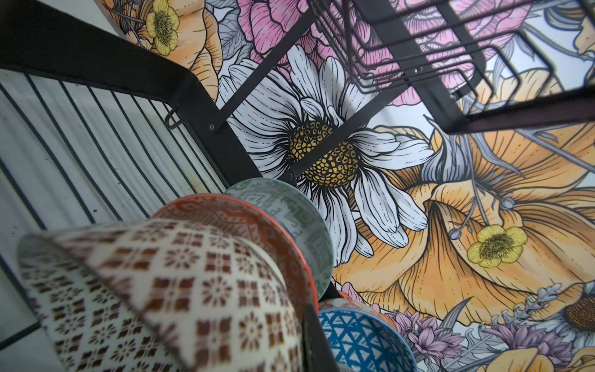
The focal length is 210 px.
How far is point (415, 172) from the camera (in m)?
0.271
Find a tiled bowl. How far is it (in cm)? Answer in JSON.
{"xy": [273, 195], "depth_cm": 17.2}
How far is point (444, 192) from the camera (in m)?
0.269
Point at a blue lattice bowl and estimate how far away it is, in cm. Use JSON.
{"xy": [368, 346], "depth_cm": 22.2}
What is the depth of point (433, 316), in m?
0.323
